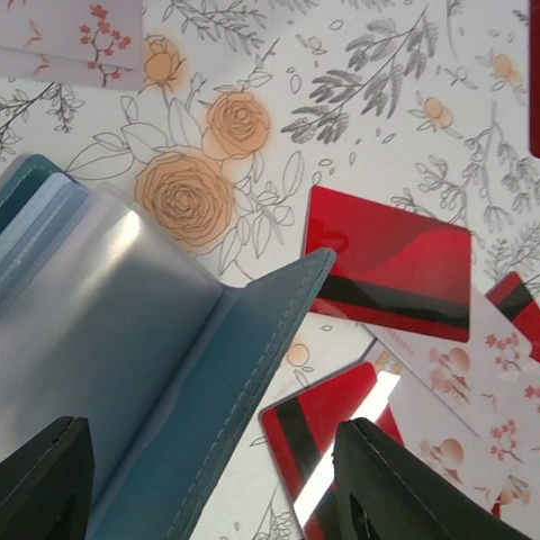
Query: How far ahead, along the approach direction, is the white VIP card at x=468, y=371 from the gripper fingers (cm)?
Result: 10.5 centimeters
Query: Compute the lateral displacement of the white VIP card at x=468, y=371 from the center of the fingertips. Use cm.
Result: right: 11.3 centimeters
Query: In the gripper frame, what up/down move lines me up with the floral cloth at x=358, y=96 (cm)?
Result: up: 5.0 centimeters
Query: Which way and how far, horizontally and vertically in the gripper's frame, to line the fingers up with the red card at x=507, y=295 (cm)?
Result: right: 14.0 centimeters / down: 3.7 centimeters
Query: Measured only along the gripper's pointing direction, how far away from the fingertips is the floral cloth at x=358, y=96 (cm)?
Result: 16.1 centimeters
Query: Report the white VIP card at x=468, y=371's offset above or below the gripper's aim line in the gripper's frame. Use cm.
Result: down: 6.0 centimeters
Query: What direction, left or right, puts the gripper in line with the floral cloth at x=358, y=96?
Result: right
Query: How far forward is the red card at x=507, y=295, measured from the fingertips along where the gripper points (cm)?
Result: 13.4 centimeters
